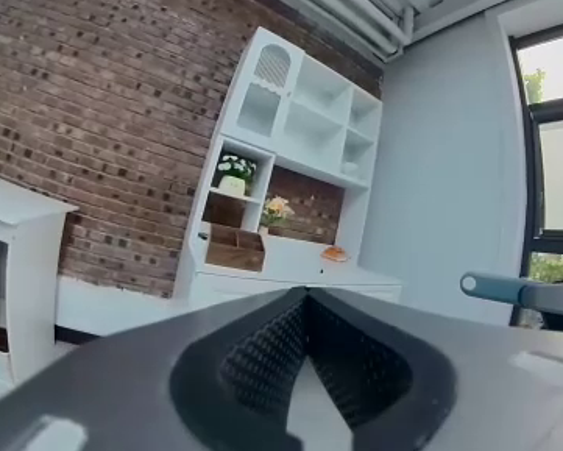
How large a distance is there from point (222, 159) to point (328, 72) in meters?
0.864

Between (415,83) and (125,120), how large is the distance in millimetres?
2156

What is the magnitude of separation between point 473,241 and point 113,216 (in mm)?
2016

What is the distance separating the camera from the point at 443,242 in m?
1.325

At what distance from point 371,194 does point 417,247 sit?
608 millimetres

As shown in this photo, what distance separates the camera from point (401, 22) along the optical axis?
141.4cm

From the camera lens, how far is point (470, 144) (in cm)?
118.9

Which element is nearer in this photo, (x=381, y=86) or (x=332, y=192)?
(x=332, y=192)

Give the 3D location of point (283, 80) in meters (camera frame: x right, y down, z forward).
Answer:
(-0.004, -0.770, 1.103)

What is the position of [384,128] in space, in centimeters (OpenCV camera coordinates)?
(90.8, -83.4, 182.6)

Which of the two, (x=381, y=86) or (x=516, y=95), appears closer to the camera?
(x=516, y=95)

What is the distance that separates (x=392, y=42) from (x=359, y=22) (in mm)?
387

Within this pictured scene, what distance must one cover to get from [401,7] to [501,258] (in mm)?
2166

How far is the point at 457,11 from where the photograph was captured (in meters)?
1.040

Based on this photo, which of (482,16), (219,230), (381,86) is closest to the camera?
(219,230)

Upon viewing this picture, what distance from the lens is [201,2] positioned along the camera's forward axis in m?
1.078

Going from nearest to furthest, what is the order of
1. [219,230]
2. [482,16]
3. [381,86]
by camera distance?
[219,230], [482,16], [381,86]

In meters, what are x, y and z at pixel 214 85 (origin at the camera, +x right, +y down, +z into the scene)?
(-0.425, -0.827, 1.238)

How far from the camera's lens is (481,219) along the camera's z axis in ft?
3.693

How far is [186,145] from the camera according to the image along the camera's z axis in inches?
48.76

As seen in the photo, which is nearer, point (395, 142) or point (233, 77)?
point (233, 77)

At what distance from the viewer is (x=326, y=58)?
1.557 m

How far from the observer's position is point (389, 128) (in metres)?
1.782
